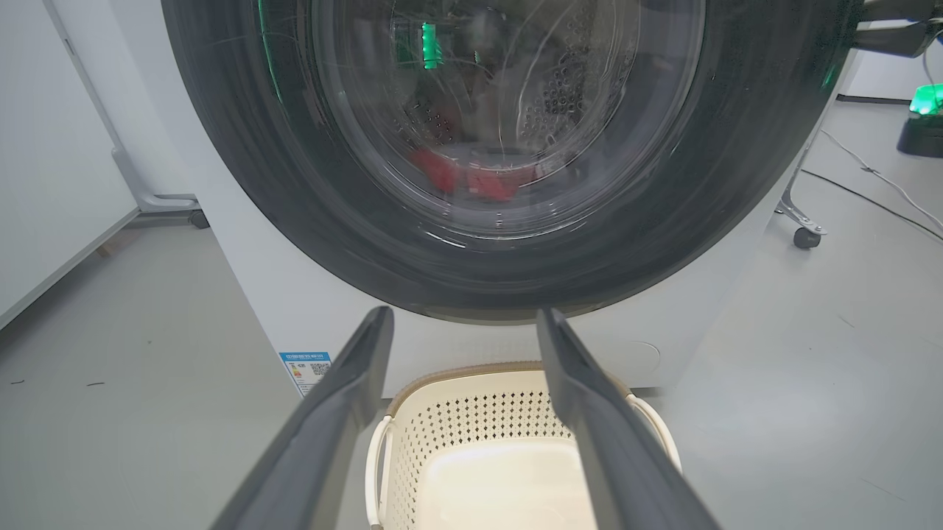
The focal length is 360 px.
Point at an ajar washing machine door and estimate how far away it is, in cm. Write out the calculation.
Position in the image: (244, 169)
Edge pixels: (224, 161), (790, 161)
Span in the image = 790 - 224 = 566 px
Actual span ≈ 43.7 cm
Distance = focal length · actual span / span in the image = 360 · 43.7 / 566 = 27.8 cm
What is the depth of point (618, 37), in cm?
29.5
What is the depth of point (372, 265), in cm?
33.6
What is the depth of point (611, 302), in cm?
35.3
